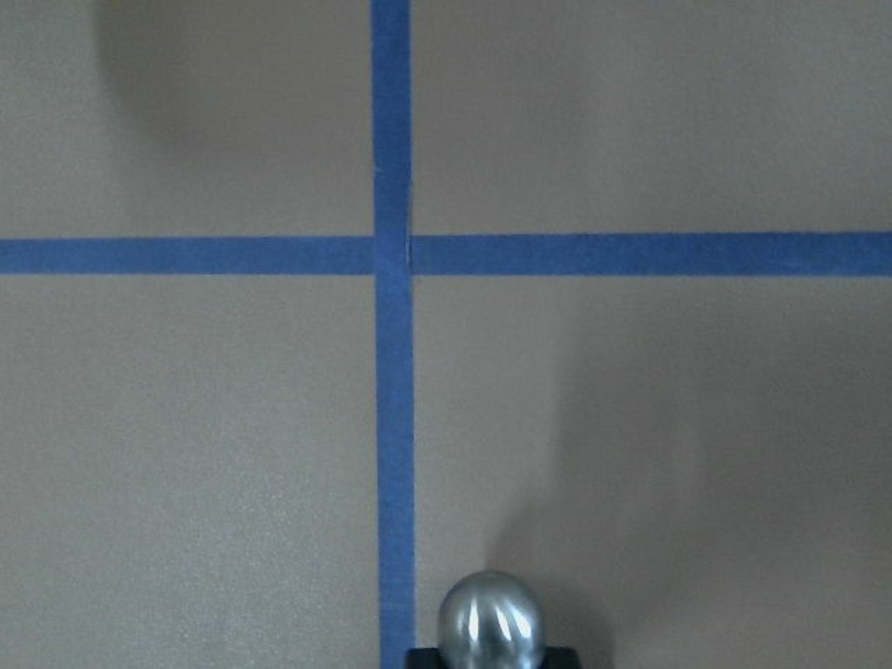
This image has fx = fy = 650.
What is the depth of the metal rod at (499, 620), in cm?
15.1
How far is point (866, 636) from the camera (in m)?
0.15
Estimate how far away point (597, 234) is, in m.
0.15
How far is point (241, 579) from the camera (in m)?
0.18
